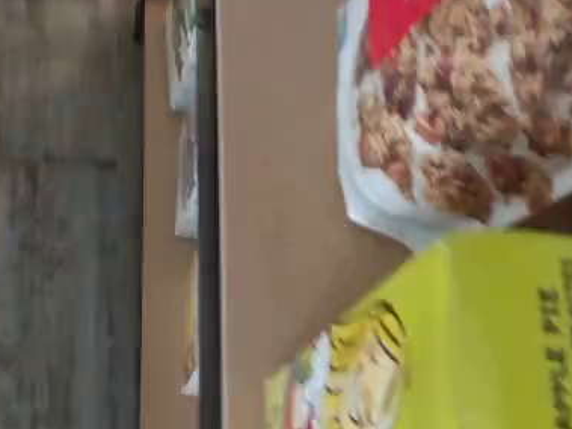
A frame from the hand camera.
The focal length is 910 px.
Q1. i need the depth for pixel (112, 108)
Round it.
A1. 114 centimetres

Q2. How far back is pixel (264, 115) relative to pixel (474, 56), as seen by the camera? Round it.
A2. 9 centimetres

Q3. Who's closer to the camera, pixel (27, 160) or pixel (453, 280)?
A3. Pixel (453, 280)

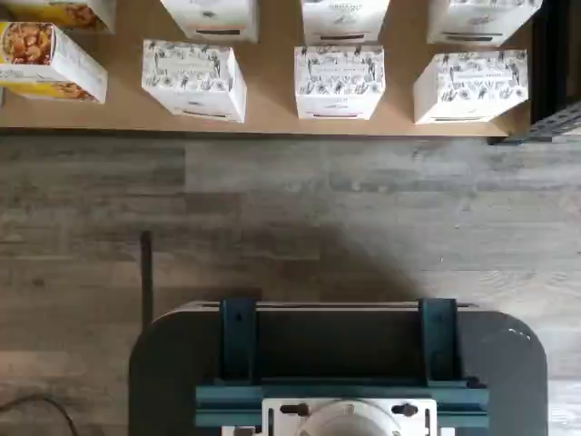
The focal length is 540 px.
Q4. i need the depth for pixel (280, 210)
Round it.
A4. 99 centimetres

